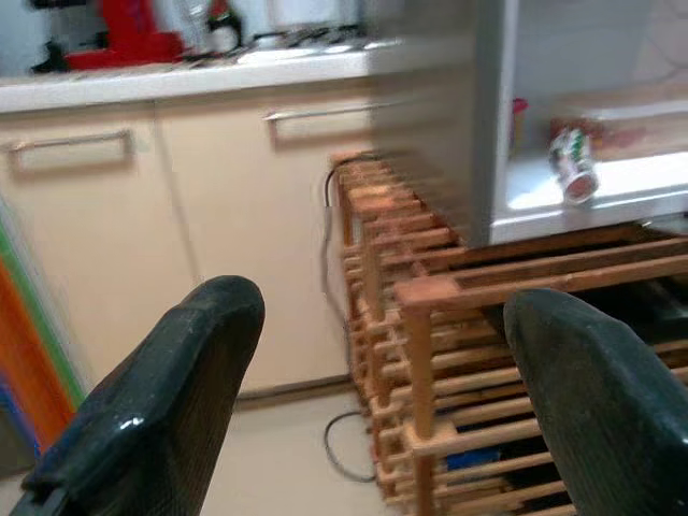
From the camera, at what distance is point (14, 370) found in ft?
2.56

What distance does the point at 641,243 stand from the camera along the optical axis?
452mm

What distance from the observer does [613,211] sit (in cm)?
42.7

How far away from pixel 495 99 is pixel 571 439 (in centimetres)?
33.7

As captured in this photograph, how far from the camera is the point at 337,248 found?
86.9 centimetres

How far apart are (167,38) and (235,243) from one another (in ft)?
1.62

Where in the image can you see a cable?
(327,435)

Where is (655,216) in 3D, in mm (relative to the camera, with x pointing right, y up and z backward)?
(314, 42, -440)

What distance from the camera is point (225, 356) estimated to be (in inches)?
3.11

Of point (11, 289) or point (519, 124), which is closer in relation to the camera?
point (519, 124)

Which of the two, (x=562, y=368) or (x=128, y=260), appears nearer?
(x=562, y=368)

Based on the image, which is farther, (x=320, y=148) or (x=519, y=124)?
(x=320, y=148)

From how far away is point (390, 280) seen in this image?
1.409ft

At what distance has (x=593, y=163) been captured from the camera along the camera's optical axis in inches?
19.59

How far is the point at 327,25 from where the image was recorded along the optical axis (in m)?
0.95

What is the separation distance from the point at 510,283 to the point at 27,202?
30.43 inches

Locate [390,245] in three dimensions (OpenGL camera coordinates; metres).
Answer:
(0.046, 0.013, -0.460)

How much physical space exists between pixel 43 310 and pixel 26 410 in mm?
186
